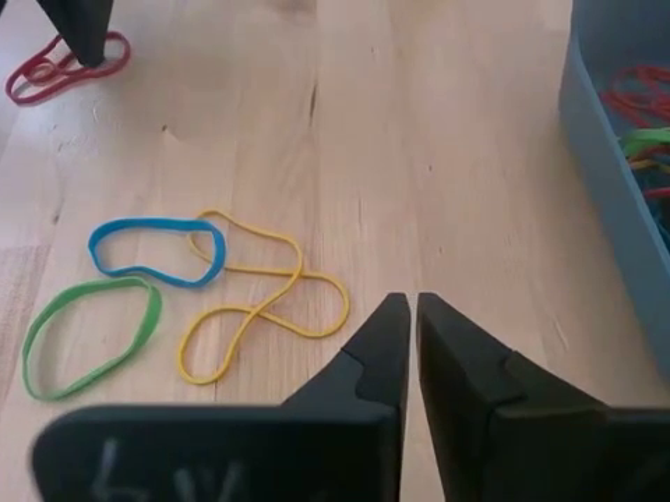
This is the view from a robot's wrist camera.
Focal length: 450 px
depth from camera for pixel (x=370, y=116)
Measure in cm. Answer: 25.7 cm
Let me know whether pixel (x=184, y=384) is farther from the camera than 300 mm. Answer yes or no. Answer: no
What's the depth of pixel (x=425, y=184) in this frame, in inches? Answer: 9.1 in
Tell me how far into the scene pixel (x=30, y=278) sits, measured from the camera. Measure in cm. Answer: 23.4 cm
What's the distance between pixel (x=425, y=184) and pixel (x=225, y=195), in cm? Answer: 10.4 cm
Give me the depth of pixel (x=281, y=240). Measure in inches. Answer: 8.9 in
